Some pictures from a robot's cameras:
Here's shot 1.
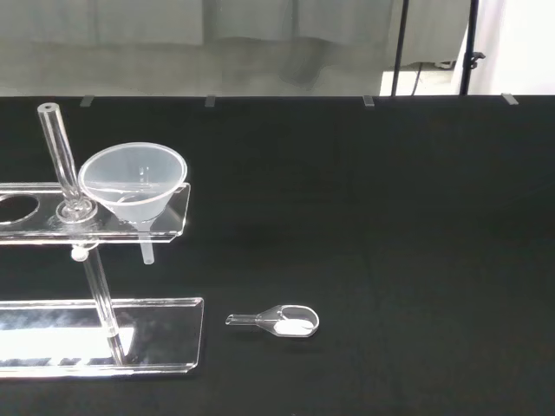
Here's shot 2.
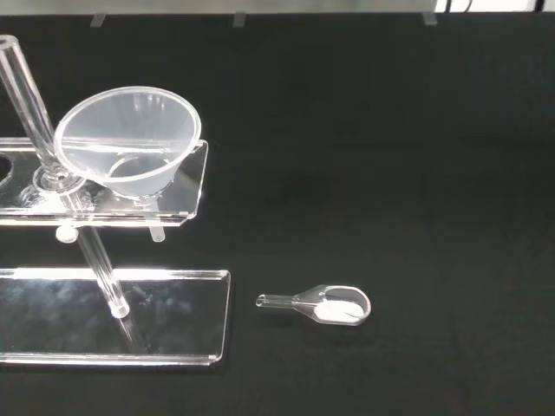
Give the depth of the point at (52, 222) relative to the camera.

around 0.350 meters

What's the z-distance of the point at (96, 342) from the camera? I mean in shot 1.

around 0.591 meters

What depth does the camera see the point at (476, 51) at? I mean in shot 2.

around 0.805 meters

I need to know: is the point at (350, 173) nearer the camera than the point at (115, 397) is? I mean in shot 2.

no

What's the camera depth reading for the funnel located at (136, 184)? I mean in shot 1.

around 0.503 meters

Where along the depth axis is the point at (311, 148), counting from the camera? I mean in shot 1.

around 0.913 meters

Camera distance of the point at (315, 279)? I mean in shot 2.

around 0.528 meters

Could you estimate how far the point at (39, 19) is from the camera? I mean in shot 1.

around 1.193 meters

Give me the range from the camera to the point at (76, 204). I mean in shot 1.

around 0.479 meters

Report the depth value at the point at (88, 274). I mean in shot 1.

around 0.531 meters

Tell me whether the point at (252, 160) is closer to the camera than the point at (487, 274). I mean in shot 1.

no

